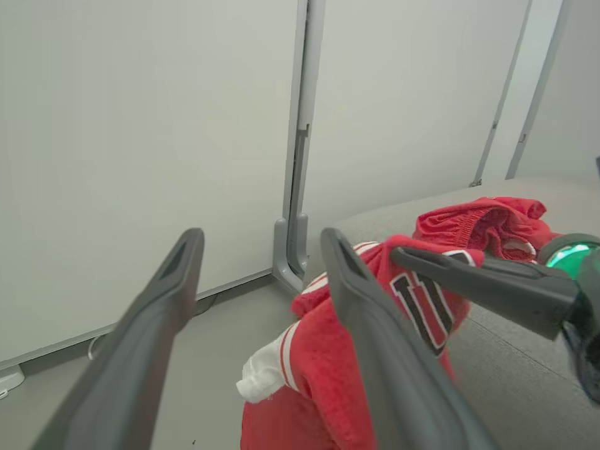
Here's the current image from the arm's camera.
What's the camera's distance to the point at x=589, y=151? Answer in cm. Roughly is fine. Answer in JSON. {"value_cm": 112}
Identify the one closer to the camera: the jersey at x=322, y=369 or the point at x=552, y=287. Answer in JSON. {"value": "point at x=552, y=287"}
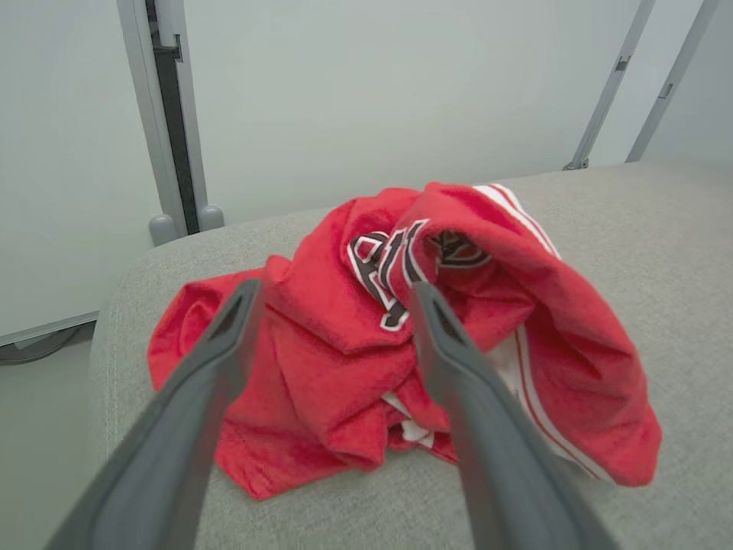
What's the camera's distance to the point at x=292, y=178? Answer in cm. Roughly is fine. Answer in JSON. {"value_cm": 67}
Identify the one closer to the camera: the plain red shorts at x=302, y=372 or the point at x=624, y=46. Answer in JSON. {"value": "plain red shorts at x=302, y=372"}
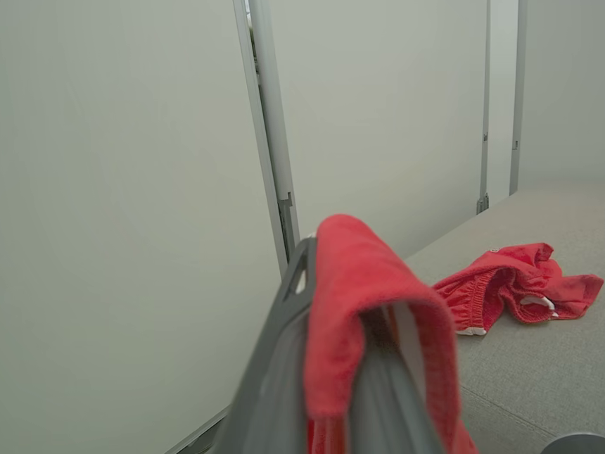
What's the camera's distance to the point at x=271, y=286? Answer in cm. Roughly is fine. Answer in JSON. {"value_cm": 81}
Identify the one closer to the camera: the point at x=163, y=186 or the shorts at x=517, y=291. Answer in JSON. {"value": "shorts at x=517, y=291"}
